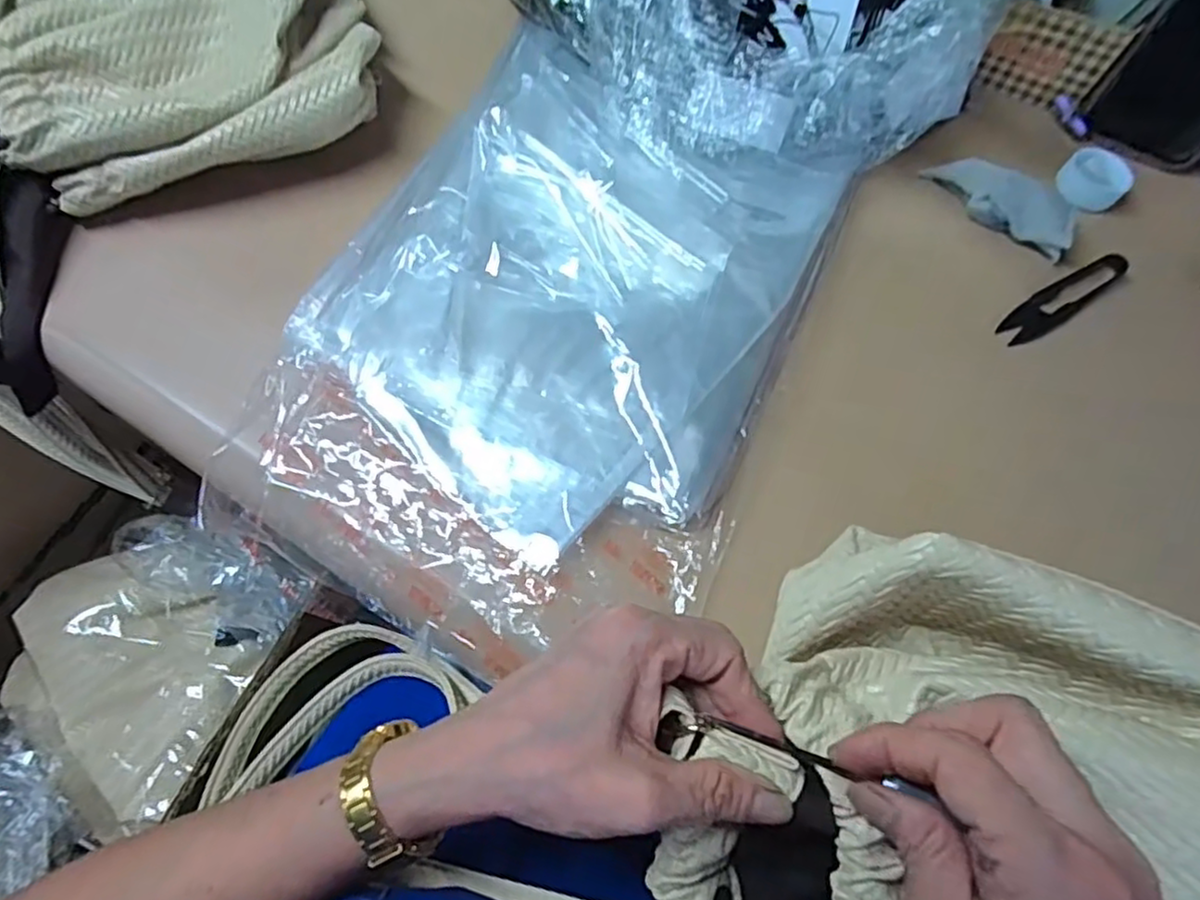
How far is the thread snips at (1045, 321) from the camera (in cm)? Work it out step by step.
Opposite edges: (996, 333), (1121, 254)
Actual size ≈ 9.3 cm
Size in pixels = √((1121 − 996)² + (333 − 254)²) = 148 px
Focal length ≈ 690 px
Depth = focal length × actual size ÷ size in pixels = 690 × 9.3 ÷ 148 = 43.4 cm
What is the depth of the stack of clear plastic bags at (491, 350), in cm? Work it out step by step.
Opposite edges: (757, 155), (477, 676)
Actual size ≈ 34.4 cm
Size in pixels = √((757 − 477)² + (676 − 155)²) = 591 px
Depth = focal length × actual size ÷ size in pixels = 690 × 34.4 ÷ 591 = 40.2 cm
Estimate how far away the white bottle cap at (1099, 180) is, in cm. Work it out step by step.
Opposite edges: (1118, 155), (1072, 206)
Actual size ≈ 4.7 cm
Size in pixels = √((1118 − 1072)² + (206 − 155)²) = 69 px
Depth = focal length × actual size ÷ size in pixels = 690 × 4.7 ÷ 69 = 47.0 cm
